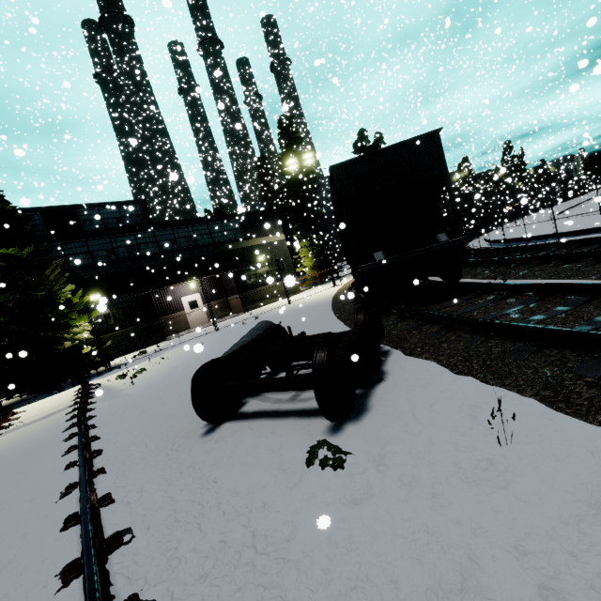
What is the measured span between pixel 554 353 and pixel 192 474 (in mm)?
4569

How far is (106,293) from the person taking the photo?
1819 cm

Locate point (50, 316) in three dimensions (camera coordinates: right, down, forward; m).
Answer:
(-10.59, 0.70, 12.71)

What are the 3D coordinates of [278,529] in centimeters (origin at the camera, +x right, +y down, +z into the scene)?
(-18, 185, 244)

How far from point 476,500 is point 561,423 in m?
1.20

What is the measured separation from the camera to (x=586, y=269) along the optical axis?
7.11 metres

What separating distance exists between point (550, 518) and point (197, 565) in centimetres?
242

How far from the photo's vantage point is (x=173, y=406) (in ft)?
20.5

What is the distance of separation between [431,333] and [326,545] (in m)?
4.35

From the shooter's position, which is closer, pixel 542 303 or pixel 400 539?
pixel 400 539

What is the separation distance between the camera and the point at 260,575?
2.06 m

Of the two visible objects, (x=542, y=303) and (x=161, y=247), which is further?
(x=161, y=247)

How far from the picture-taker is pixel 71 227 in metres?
19.9

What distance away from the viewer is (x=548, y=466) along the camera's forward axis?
227 cm

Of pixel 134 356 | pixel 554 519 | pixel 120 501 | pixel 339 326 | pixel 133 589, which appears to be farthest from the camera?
pixel 134 356

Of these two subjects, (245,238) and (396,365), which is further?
(245,238)

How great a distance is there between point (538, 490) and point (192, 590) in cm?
247

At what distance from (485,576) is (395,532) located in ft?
1.83

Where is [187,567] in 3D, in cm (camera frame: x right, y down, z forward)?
(-83, 195, 219)

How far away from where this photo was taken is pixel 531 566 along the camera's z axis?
1678 millimetres

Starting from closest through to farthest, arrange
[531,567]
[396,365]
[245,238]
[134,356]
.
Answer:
[531,567]
[396,365]
[134,356]
[245,238]

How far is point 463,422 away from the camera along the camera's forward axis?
10.0 ft

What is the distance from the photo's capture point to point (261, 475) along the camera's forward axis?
3.16m
